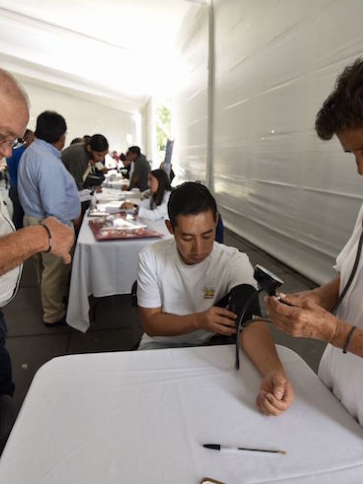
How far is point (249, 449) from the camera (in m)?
0.739
